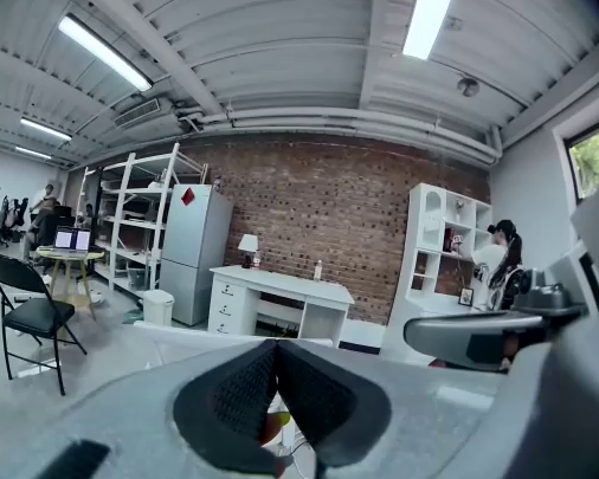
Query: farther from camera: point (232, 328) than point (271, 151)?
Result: no
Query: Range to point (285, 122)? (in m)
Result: 1.9
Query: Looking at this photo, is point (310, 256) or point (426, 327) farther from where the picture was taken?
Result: point (310, 256)
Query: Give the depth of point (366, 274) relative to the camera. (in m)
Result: 2.0
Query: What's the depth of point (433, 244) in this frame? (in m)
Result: 1.6
